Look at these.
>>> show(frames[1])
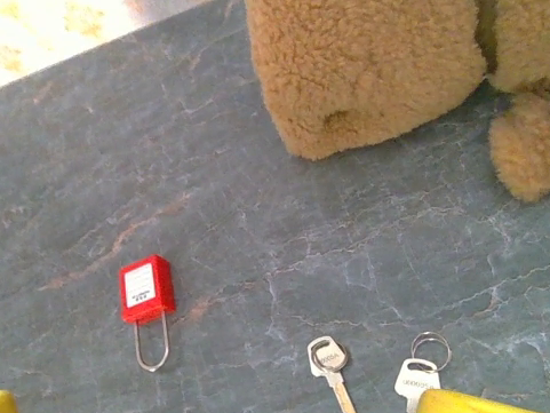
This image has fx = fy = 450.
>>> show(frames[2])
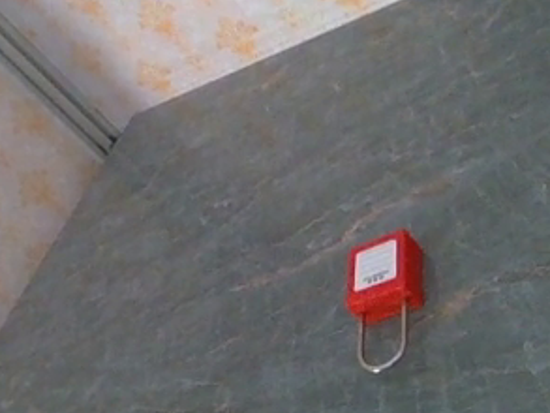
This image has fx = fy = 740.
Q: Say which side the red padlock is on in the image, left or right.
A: right
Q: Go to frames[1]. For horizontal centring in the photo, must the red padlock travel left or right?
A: right
